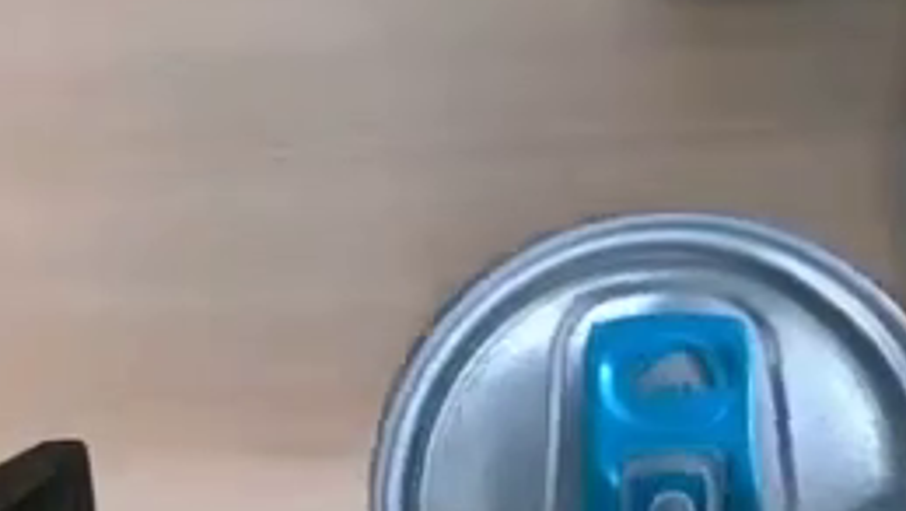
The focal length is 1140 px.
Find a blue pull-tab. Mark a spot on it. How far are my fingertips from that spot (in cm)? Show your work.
Where the fingertips would meet: at (537, 487), depth ≈ 10.9 cm
Blue pull-tab: at (673, 491), depth ≈ 9.5 cm
Forward = object depth − fingertip depth = 9.5 − 10.9 = -1.4 cm
Right of the fingertips ≈ 1.0 cm
Down from the fingertips ≈ -0.2 cm
Distance = √(forward² + right² + down²) = √((-1.4)² + 1.0² + (-0.2)²) = 1.7 cm
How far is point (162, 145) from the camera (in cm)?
23.4
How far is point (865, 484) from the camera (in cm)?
9.5
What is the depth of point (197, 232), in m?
0.234
